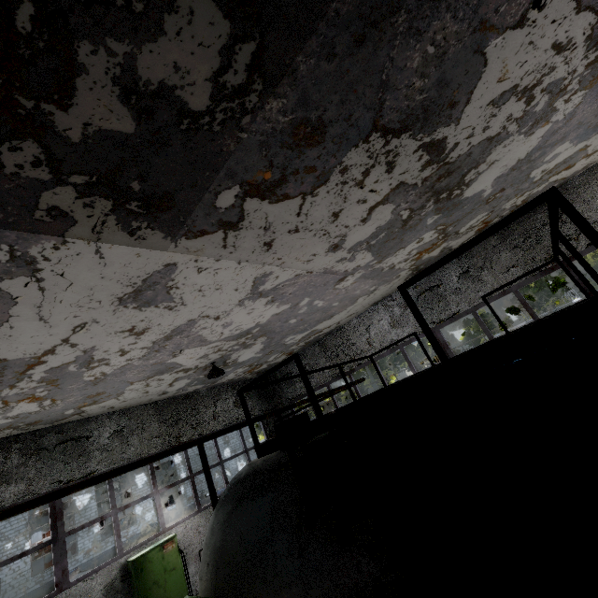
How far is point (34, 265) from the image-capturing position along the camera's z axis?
362cm

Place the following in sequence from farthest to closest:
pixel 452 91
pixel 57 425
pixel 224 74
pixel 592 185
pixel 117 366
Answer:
pixel 57 425, pixel 592 185, pixel 117 366, pixel 452 91, pixel 224 74

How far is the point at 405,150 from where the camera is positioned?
445 cm

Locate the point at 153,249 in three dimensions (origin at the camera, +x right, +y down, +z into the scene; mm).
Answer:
(-2039, -688, 4195)

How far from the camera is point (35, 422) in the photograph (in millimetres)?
8531

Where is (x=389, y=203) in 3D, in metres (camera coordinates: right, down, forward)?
(1.68, -1.78, 5.57)

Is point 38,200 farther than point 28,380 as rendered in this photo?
No

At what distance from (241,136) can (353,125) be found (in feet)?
4.64

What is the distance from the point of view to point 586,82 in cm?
470

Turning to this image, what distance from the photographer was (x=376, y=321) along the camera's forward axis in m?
11.9

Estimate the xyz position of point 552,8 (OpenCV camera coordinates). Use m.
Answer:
(2.81, -3.21, 3.31)

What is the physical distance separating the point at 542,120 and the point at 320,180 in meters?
4.21

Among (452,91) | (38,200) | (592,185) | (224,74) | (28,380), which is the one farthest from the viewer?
(592,185)

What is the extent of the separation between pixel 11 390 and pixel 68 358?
1560 mm

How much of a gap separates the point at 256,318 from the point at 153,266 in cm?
387

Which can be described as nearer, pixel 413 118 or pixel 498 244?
pixel 413 118

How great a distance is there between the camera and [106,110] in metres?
2.50

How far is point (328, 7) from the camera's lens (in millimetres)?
2471

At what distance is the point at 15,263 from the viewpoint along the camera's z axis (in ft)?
11.4

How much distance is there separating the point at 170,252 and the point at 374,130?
10.7 feet

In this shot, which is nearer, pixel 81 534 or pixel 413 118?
pixel 413 118

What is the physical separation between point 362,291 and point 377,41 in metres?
7.38

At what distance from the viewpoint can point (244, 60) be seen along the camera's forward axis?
257 centimetres
